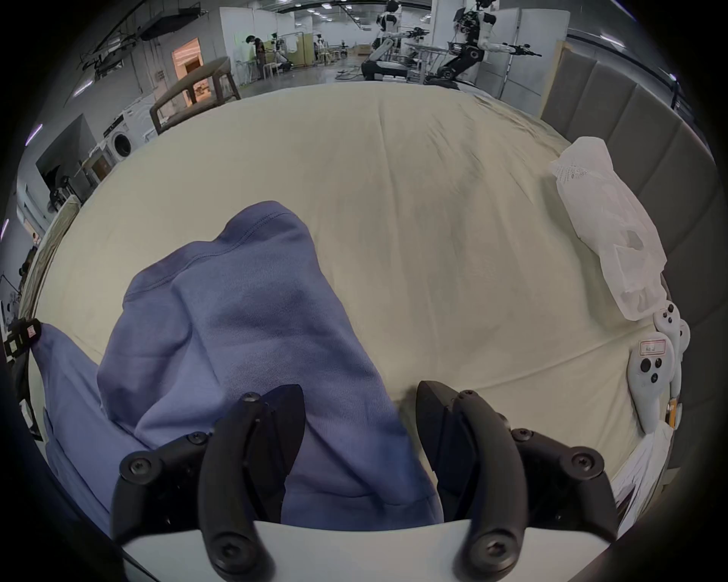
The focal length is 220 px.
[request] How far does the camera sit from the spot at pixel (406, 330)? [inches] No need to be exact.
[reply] 5 inches
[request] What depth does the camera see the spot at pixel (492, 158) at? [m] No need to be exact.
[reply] 0.21 meters
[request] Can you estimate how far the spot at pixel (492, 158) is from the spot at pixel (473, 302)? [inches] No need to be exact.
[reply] 9 inches
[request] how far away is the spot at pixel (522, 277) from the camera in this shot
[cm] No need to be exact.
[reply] 13 centimeters
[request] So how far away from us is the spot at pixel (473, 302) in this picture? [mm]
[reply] 124 millimeters
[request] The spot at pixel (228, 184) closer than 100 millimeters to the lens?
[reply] no
